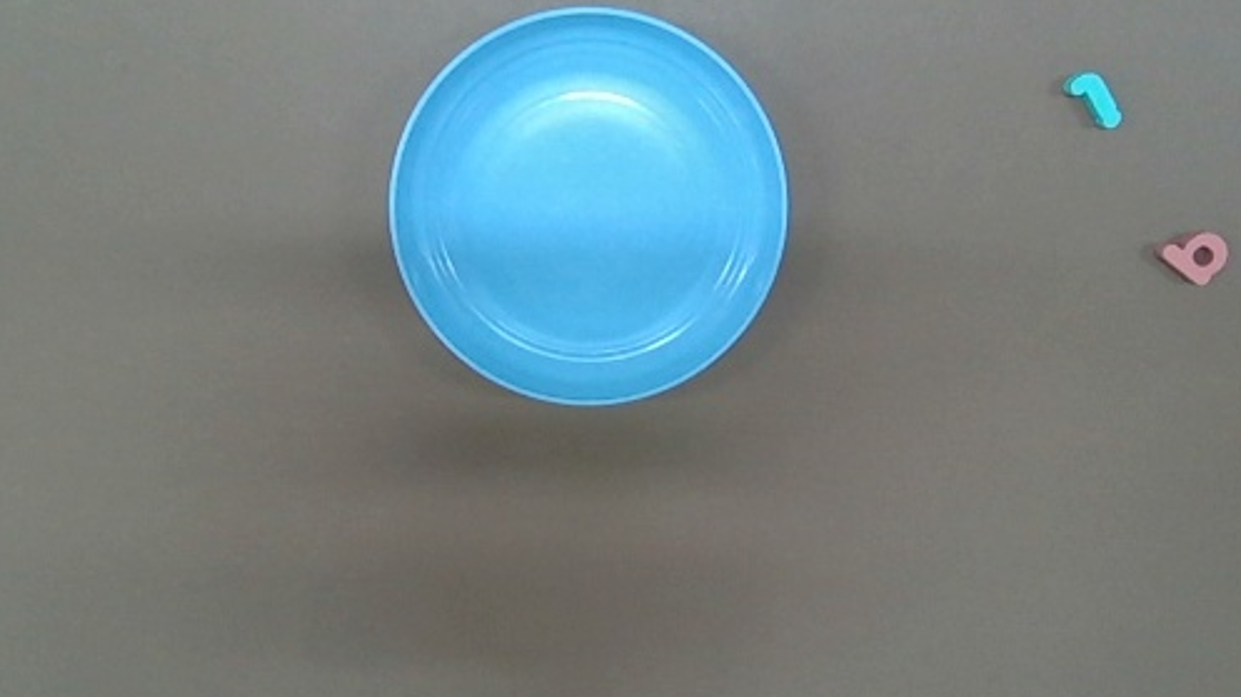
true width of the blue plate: 0.20 m
